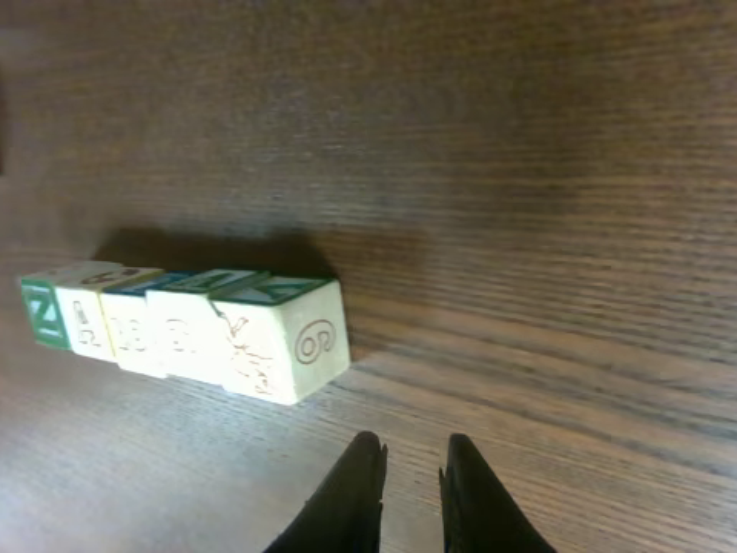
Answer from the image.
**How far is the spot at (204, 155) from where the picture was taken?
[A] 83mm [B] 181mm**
[B] 181mm

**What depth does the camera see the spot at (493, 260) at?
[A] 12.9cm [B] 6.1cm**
[A] 12.9cm

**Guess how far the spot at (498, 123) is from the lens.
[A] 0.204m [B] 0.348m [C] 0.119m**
[C] 0.119m

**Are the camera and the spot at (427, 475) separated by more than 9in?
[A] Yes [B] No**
[B] No

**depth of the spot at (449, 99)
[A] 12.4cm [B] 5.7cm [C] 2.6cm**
[A] 12.4cm

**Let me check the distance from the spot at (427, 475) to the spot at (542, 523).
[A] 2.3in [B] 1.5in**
[B] 1.5in

